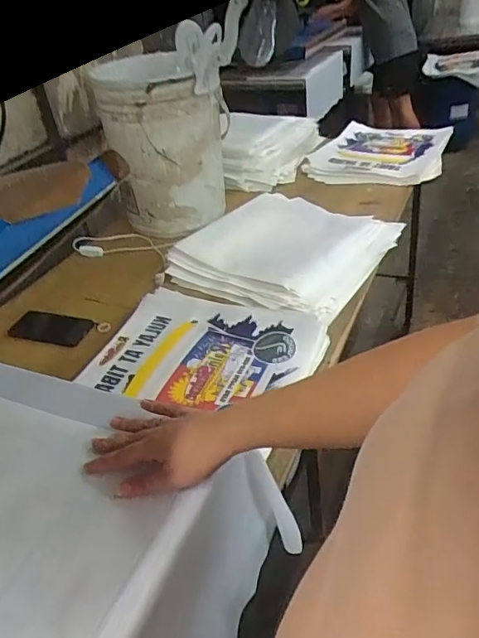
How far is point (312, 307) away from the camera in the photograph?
95.5 cm

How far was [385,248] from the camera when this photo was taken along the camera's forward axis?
3.644ft

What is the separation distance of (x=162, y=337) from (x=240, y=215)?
0.38 metres

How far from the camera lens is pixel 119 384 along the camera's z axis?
83.0cm

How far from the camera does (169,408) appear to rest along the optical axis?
558 millimetres

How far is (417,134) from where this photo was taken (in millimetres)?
1614

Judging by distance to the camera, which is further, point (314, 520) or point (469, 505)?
point (314, 520)

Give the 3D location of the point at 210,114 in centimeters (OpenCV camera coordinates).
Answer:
(-6.3, -43.7, 109.0)

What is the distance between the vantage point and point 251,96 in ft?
6.32

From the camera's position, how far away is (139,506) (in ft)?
1.58

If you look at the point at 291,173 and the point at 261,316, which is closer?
the point at 261,316

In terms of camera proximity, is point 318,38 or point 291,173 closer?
point 291,173

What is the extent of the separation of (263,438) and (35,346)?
649 millimetres

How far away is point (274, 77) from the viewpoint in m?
1.82

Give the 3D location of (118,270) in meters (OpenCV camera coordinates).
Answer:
(-0.273, -0.110, 1.156)

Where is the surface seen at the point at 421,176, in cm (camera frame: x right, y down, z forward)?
(50.8, -39.9, 142.2)

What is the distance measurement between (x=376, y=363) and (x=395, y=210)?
1.18 meters

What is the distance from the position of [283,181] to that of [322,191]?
0.406ft

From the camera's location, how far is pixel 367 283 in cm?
102.4

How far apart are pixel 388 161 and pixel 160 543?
4.365ft

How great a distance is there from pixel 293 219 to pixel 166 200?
1.027 ft

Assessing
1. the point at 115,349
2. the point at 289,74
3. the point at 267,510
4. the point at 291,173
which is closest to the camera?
the point at 267,510

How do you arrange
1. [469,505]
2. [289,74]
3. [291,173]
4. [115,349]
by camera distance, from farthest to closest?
[289,74] → [291,173] → [115,349] → [469,505]
